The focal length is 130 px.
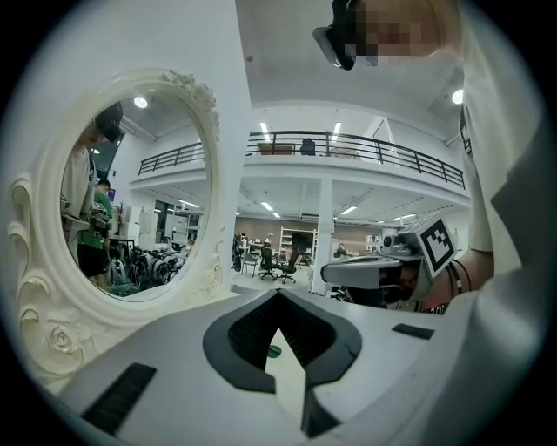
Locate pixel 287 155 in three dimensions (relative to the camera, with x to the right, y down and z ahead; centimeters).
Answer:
(20.3, -143.9, 263.9)

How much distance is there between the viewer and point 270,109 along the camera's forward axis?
3.523m

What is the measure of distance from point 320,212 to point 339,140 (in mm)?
2104

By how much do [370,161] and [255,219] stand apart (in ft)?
15.440

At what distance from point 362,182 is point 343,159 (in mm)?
625

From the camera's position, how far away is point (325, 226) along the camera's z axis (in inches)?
94.84

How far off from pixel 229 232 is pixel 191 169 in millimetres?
3442

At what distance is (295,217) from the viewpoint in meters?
5.582

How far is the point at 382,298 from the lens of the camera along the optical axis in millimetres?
142

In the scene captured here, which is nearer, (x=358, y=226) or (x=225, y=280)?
(x=225, y=280)

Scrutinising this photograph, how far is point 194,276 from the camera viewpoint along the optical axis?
38.9 cm

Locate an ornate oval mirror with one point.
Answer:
[122, 200]

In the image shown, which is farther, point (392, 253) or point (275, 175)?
point (275, 175)

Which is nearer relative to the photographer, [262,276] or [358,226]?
[262,276]

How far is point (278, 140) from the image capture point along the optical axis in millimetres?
3067

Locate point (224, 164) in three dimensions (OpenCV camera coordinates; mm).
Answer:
(-232, -254, 523)

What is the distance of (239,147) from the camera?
27.22 inches

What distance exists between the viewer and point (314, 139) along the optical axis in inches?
116.84
